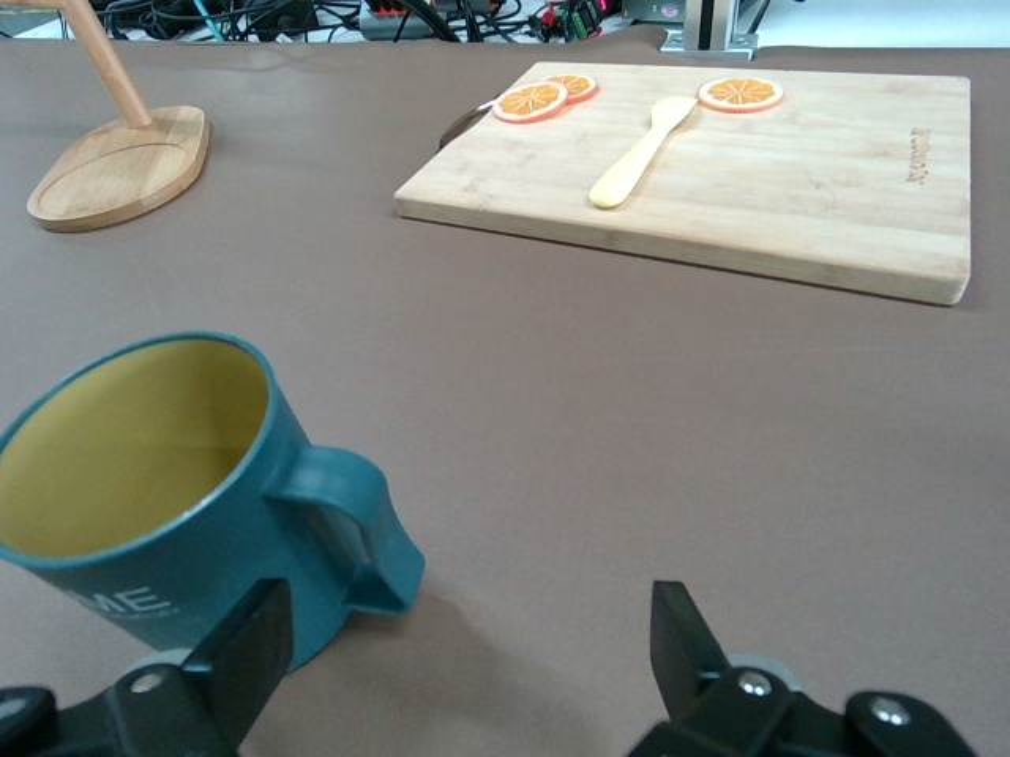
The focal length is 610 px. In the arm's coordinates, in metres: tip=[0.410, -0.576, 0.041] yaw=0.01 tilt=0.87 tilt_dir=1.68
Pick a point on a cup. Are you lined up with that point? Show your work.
Cup: at (150, 475)
Going straight down, the gripper lands at: (499, 683)
Error right in the picture ≈ -0.121 m
Error up in the picture ≈ 0.062 m
Picture right, in the arm's axes = (cos(yaw), sin(yaw)) = (cos(0.01), sin(0.01)) = (1.000, 0.010)
Picture up, in the arm's axes = (-sin(yaw), cos(yaw)) = (-0.010, 1.000)
Move = error right · picture right + error up · picture up = -0.121 · (1.000, 0.010) + 0.062 · (-0.010, 1.000) = (-0.122, 0.061) m
New position = tip + move = (0.410, -0.576) + (-0.122, 0.061) = (0.288, -0.515) m
Distance to move = √((-0.122)² + 0.061²) = 0.136 m
Lined up (within 0.02 m)? 0.136 ≥ 0.02, so no
